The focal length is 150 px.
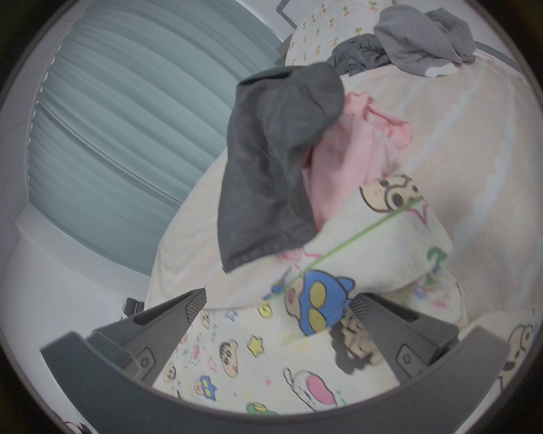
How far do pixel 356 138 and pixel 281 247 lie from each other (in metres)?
0.10

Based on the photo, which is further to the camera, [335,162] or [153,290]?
[153,290]

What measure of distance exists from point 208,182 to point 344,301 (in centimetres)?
74.0

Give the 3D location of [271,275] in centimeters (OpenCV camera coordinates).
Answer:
(0.1, 6.9, 16.4)

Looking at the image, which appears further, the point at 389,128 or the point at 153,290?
the point at 153,290

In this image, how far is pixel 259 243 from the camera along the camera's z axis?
0.11 meters

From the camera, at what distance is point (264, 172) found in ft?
0.37

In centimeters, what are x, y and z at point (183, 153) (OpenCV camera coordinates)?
(-74.7, -54.1, 107.5)

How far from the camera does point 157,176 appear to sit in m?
1.11

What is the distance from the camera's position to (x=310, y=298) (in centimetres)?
8.3

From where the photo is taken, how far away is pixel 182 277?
36.6 cm

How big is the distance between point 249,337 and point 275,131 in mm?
214

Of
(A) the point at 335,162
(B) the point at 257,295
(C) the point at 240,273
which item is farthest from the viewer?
(C) the point at 240,273

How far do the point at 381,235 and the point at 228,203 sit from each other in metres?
0.12

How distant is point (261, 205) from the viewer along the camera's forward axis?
10.7cm

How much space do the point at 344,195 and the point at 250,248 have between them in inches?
3.13

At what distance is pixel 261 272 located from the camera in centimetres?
17.7

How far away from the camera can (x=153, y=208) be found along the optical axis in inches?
49.97

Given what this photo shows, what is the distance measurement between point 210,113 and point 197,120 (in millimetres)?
118

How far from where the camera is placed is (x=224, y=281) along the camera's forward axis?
223mm

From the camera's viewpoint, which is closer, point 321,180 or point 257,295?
point 321,180

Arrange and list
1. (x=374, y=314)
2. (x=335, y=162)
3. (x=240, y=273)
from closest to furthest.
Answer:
(x=374, y=314) < (x=335, y=162) < (x=240, y=273)

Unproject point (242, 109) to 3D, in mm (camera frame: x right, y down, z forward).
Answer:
(-34, -129, 149)
